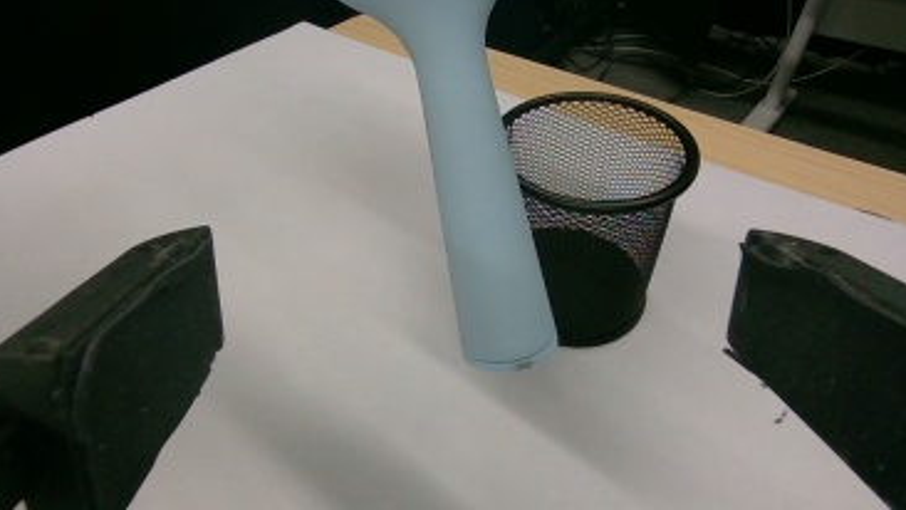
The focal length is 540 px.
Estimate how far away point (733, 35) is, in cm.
179.8
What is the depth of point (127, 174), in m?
0.41
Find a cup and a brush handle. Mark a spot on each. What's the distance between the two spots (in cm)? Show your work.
Cup: at (600, 214), depth ≈ 21.1 cm
Brush handle: at (476, 199), depth ≈ 15.7 cm
Difference across the image ≈ 5.4 cm
Depth difference = 21.1 − 15.7 = 5.4 cm
Straight-line distance = √(difference across the image² + depth difference²) = √(5.4² + 5.4²) = 7.6 cm
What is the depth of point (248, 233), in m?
0.35
